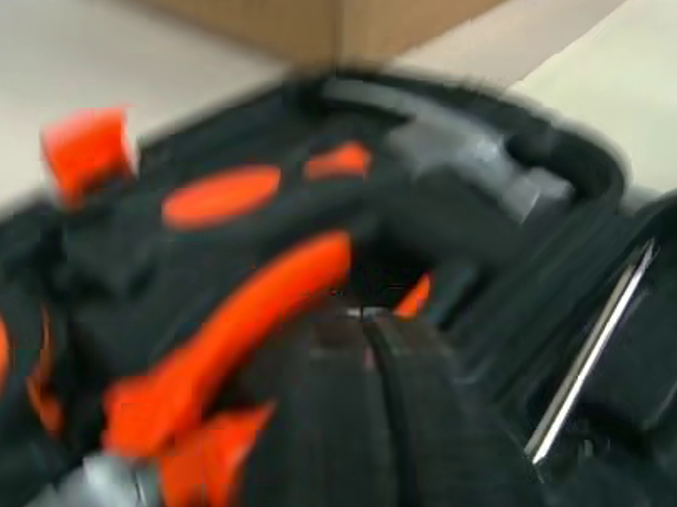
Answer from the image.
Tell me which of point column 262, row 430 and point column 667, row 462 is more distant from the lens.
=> Point column 667, row 462
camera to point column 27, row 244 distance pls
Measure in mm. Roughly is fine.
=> 173 millimetres
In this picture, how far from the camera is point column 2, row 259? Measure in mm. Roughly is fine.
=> 171 millimetres
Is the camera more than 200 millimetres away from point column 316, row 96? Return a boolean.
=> True
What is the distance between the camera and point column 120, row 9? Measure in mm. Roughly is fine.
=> 358 millimetres
